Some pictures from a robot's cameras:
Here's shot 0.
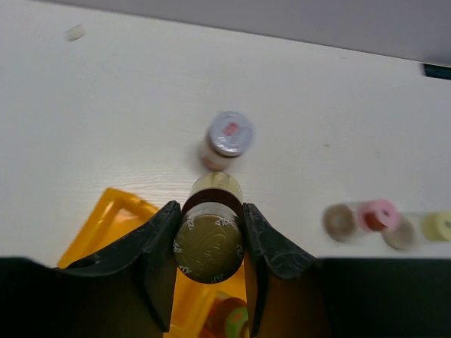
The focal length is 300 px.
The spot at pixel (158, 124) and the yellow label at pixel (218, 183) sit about 35.3 cm from each other.
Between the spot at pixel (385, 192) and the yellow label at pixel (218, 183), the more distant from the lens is the spot at pixel (385, 192).
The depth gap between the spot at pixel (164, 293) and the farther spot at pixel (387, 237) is 42.5 cm.
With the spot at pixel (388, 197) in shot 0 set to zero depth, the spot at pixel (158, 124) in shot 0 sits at -8.5 cm.
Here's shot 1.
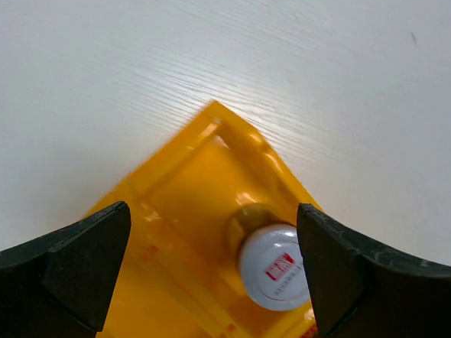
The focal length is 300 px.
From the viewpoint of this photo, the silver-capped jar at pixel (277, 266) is 21.1 cm away.
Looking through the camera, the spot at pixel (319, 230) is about 11.3 cm away.
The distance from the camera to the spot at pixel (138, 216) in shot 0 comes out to 42.6 cm.
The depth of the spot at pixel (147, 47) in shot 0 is 51.0 cm.
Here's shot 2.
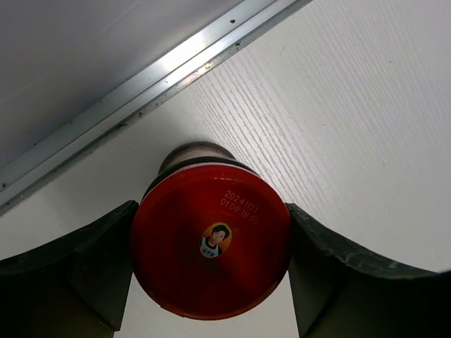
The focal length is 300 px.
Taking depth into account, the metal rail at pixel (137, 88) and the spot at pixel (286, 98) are 11.9 cm apart.
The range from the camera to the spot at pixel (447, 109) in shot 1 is 32.4 cm.
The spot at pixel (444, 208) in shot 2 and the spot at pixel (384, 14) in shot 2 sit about 18.7 cm from each other.
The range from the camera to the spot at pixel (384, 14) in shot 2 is 24.7 cm.
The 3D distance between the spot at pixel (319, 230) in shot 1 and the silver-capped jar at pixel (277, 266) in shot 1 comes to 10.8 cm.
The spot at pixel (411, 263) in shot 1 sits 7.4 cm from the camera.
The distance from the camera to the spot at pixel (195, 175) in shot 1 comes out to 29.6 cm.
